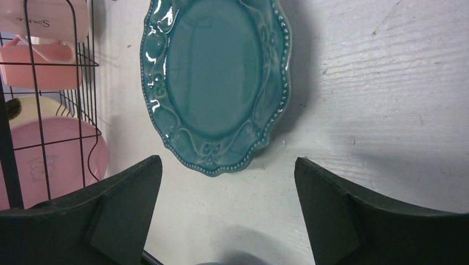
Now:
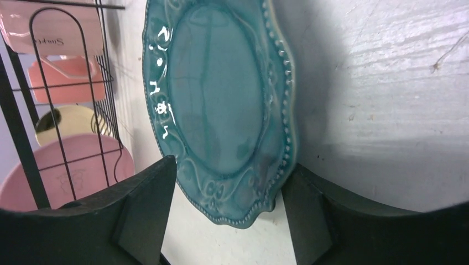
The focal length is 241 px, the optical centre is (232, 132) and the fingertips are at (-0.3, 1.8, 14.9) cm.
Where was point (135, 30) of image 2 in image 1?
[127, 19]
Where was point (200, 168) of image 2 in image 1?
[195, 135]
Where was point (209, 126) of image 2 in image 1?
[207, 95]
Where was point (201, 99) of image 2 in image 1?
[201, 73]
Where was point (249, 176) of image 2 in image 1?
[247, 126]
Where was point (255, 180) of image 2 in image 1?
[253, 126]
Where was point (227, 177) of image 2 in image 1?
[222, 136]
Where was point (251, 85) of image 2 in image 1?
[252, 55]
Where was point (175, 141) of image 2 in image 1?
[170, 114]
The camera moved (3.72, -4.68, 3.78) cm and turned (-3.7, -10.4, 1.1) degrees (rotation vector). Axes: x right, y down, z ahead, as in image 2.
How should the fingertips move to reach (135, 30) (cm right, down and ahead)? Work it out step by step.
In image 1: (127, 19)
Lens distortion: small
Without the rotation = (127, 19) rotated by (3.7, 10.4, -1.1) degrees = (171, 9)
Parallax in x = 171 − 135 = 36 px
Pixels from centre = 171 − 232 = -61 px
Depth = (focal length × move right − pixels from centre × move ahead) / parallax = (241 × 3.72 − (-61) × 3.78) / 36 = (896.52 − (-230.58)) / 36 = 1127.1 / 36 = 31.3 cm
Right of the camera ≈ -12.8 cm
Down from the camera ≈ -13.5 cm
From the fingertips = (right, down, depth) − fingertips = (-12.8, -13.5, 31.3) − (-0.3, 1.8, 14.9) = (-12.5, -15.3, 16.4) cm
Between the fingers? no
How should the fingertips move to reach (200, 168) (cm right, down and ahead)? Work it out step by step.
In image 1: (195, 135)
Lens distortion: small
Without the rotation = (195, 135) rotated by (3.7, 10.4, -1.1) degrees = (239, 120)
Parallax in y = 120 − 168 = -48 px
Pixels from centre = 120 − 132 = -12 px
Depth = (focal length × move down − pixels from centre × move ahead) / parallax = (241 × (-4.68) − (-12) × 3.78) / (-48) = (-1127.88 − (-45.36)) / (-48) = -1082.52 / (-48) = 22.6 cm
Right of the camera = (x − centre x) × depth / focal length = (200 − 232) × 22.6 / 241 = -3.0 cm
Down from the camera = (y − centre y) × depth / focal length = (168 − 132) × 22.6 / 241 = 3.4 cm
From the fingertips = (right, down, depth) − fingertips = (-3.0, 3.4, 22.6) − (-0.3, 1.8, 14.9) = (-2.7, 1.6, 7.7) cm
Between the fingers? no
